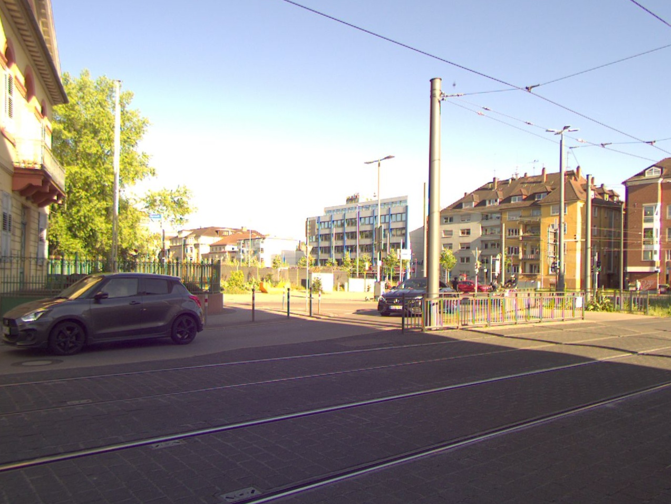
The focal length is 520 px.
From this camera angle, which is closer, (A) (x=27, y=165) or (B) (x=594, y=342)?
(B) (x=594, y=342)

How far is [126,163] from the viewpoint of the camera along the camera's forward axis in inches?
1984

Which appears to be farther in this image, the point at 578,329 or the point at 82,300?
the point at 578,329

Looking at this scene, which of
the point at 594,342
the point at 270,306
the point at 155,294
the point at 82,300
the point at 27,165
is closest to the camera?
the point at 82,300

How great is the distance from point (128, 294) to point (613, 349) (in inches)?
375

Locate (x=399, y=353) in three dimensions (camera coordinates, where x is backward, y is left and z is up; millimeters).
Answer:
(-9264, -1113, -1723)

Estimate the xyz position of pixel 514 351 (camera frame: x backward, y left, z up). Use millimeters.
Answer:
(-9811, -3229, -1749)

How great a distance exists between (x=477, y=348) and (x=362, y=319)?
245 inches

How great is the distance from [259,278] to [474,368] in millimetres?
39352

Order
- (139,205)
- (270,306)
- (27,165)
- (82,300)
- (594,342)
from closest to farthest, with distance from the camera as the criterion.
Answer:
1. (82,300)
2. (594,342)
3. (27,165)
4. (270,306)
5. (139,205)

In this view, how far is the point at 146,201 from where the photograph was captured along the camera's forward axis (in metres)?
57.9

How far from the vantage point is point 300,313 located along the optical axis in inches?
721

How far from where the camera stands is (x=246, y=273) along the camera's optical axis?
52.6 meters

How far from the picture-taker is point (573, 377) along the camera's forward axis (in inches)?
294

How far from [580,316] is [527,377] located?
12556 mm

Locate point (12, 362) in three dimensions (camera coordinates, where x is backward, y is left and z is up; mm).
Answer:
(-7681, 5114, -1671)

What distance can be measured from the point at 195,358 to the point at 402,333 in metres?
5.39

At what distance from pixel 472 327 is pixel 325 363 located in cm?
677

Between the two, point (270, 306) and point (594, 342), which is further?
point (270, 306)

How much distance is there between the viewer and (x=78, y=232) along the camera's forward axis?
52.7 meters

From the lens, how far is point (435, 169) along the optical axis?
14.3 metres

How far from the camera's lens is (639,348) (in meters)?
11.1

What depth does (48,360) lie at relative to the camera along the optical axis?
7.85 meters
